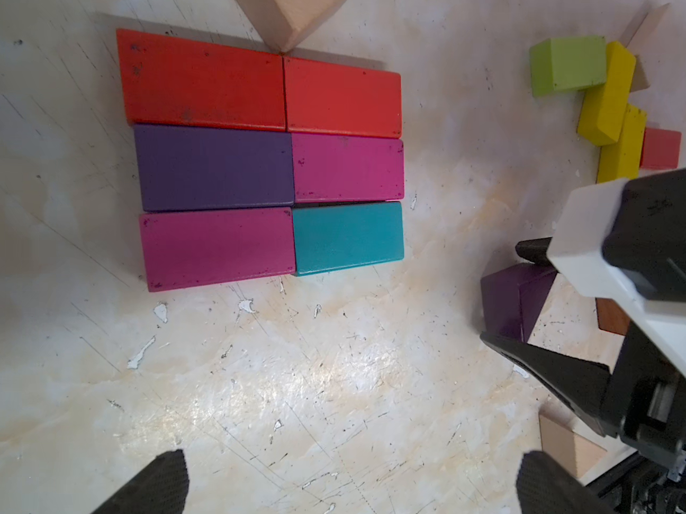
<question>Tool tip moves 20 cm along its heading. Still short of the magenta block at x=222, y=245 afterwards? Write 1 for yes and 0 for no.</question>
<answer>0</answer>
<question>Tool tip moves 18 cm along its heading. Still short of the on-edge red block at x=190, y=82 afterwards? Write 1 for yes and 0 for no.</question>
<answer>0</answer>
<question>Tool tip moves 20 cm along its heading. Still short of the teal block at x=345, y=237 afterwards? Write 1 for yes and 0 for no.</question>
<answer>0</answer>
